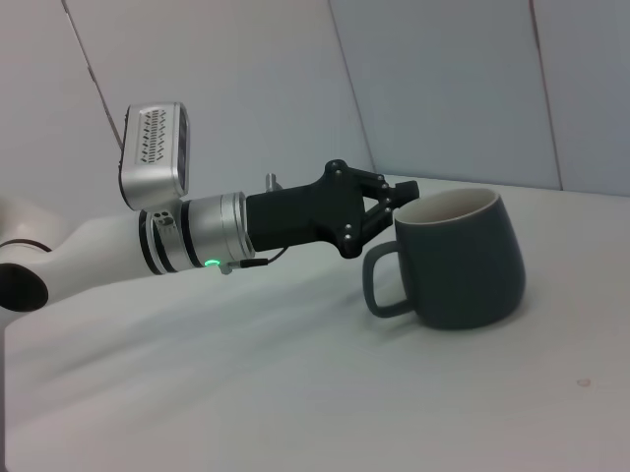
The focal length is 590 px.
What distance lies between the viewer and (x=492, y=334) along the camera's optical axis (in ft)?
1.424

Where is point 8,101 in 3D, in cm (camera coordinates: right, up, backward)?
(-40.5, 17.6, -77.9)

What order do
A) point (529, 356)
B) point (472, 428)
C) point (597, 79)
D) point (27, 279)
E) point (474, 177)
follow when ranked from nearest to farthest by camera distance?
1. point (472, 428)
2. point (529, 356)
3. point (27, 279)
4. point (597, 79)
5. point (474, 177)

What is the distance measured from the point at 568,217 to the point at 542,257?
94 mm

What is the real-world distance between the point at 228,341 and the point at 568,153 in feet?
1.334

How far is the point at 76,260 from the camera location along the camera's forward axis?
485mm

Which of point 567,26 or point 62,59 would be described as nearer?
point 567,26

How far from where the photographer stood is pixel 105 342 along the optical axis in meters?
0.630

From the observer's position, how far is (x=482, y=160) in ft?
2.497

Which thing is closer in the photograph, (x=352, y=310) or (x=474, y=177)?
(x=352, y=310)

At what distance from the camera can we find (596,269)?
0.483m

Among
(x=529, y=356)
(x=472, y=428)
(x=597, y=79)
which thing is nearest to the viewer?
(x=472, y=428)

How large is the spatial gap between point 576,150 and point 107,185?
61.2cm

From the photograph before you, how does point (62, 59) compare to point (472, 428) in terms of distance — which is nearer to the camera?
point (472, 428)

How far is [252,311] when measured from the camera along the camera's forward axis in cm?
59.9

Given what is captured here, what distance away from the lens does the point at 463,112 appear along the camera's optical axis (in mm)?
756

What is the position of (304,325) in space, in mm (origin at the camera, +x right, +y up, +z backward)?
(-15, -80, -534)

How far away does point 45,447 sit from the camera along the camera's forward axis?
46.3 cm

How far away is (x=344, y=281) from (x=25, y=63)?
20.39 inches

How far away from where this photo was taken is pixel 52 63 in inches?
31.16

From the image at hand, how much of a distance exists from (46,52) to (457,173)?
0.566 m

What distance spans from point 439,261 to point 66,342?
443 millimetres

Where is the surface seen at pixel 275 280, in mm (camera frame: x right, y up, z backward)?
(-52, -48, -664)
